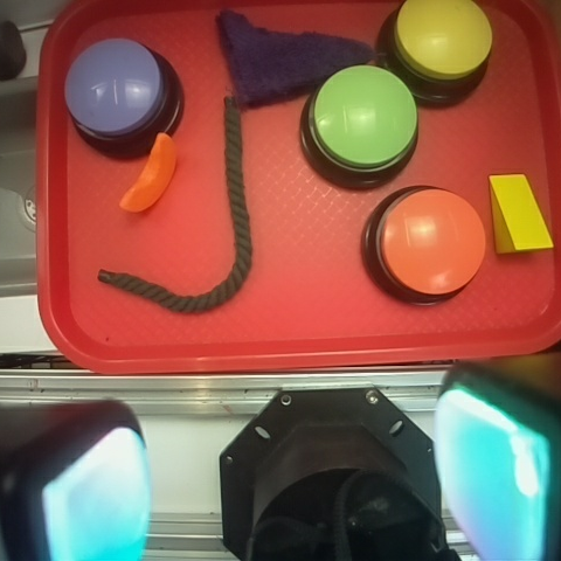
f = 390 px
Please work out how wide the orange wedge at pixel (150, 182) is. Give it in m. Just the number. 0.021
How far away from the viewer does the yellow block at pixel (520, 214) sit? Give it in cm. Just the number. 28.0
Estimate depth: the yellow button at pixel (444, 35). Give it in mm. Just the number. 261
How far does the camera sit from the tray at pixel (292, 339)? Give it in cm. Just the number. 28.3
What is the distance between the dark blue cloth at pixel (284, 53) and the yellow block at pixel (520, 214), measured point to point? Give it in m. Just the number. 0.212
